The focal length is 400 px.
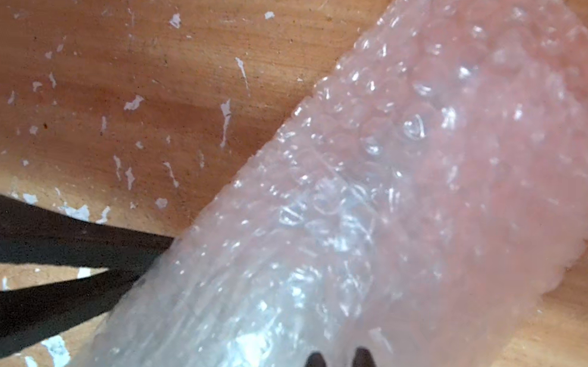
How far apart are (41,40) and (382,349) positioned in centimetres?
22.9

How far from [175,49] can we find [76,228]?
0.097 metres

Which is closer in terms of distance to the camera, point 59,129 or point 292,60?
point 292,60

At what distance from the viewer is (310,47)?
17.8cm

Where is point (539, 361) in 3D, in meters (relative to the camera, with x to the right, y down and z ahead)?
(0.094, 0.063, 0.148)

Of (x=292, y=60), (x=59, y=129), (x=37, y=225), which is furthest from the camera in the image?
(x=59, y=129)

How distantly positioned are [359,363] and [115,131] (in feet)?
0.593

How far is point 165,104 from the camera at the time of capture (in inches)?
8.05

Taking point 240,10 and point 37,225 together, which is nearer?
point 37,225

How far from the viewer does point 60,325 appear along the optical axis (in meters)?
0.157

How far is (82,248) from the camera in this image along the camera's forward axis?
0.464 feet

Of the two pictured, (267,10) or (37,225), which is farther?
(267,10)

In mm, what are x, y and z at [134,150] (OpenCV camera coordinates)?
(-79, -16, 211)

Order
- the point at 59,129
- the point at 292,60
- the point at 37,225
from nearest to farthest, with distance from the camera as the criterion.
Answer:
1. the point at 37,225
2. the point at 292,60
3. the point at 59,129

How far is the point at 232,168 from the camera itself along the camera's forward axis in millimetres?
192

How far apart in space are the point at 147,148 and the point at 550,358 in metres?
0.197

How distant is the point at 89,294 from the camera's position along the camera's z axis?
159 millimetres

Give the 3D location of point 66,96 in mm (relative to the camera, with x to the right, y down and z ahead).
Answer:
(-119, -44, 225)

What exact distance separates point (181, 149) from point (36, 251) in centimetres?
7.8

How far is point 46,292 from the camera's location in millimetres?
158

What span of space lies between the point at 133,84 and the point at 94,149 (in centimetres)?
3.7

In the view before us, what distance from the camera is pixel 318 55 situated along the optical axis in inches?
6.96

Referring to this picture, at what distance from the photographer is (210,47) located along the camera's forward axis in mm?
196
